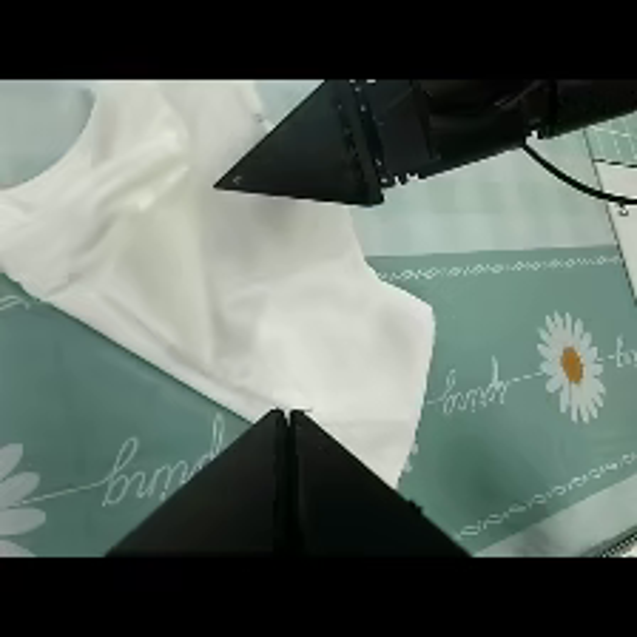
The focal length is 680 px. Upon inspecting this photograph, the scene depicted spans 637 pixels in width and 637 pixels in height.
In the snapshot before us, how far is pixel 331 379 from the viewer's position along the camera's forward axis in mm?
533

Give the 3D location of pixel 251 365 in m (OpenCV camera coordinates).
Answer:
(-0.032, 0.026, 0.491)

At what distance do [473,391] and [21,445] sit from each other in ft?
1.321

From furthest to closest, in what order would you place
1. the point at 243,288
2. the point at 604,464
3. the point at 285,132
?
the point at 604,464 → the point at 243,288 → the point at 285,132

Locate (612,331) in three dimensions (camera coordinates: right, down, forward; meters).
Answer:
(0.375, 0.002, 0.810)

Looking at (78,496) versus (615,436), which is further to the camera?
(615,436)

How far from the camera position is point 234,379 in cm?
47.9

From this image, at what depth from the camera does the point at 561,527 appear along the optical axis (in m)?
0.660

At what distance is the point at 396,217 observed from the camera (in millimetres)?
627

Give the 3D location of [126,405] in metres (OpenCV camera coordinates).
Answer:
(-0.106, 0.047, 0.427)

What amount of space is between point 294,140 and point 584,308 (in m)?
0.525

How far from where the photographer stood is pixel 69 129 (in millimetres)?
453

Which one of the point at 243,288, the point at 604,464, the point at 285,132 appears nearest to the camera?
the point at 285,132

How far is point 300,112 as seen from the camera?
14.96 inches

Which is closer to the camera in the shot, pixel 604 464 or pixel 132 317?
pixel 132 317

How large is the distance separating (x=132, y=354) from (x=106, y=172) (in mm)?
126

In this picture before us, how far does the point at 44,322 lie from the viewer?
410mm

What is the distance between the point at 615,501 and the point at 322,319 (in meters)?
0.413

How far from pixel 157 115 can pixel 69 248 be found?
0.132 metres

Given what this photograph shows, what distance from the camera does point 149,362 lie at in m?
0.444

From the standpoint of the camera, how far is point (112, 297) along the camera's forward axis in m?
0.440

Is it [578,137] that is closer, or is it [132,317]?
[132,317]

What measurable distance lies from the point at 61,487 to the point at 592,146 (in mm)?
803
